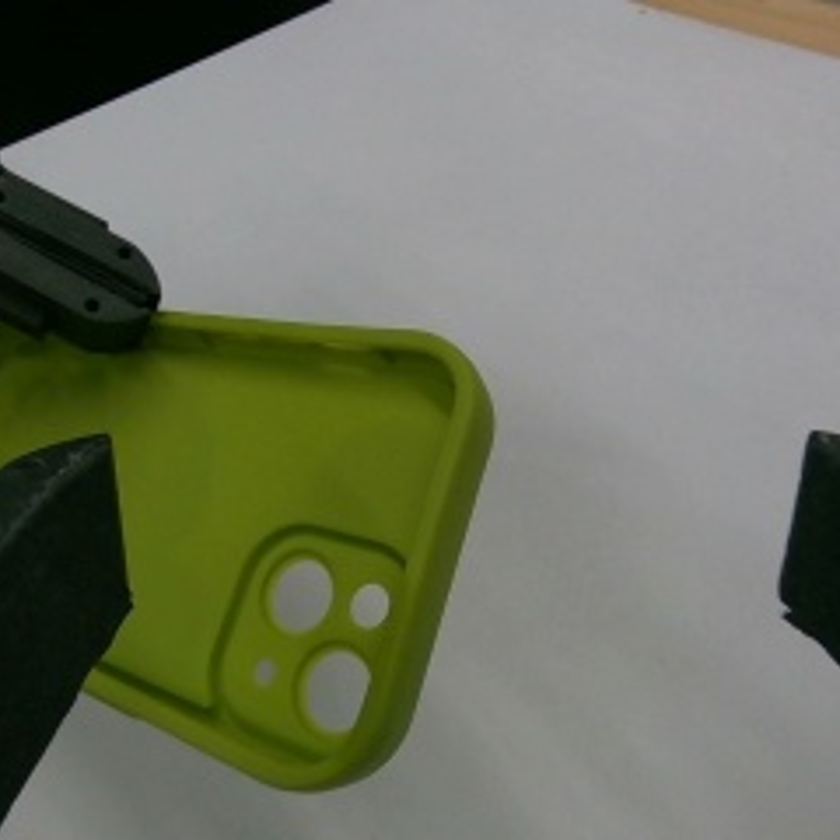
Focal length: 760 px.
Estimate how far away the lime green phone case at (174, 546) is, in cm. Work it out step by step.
Physical size ≈ 7.7 cm
Edges: (99, 698), (286, 325)
Apparent size = sqrt((286 - 99)^2 + (698 - 325)^2) = 417 px
Distance from the camera = focal length * physical size / apparent size = 760 * 7.7 / 417 = 14.0 cm
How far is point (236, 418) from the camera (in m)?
0.153
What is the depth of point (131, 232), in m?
0.387
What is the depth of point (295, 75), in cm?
47.7
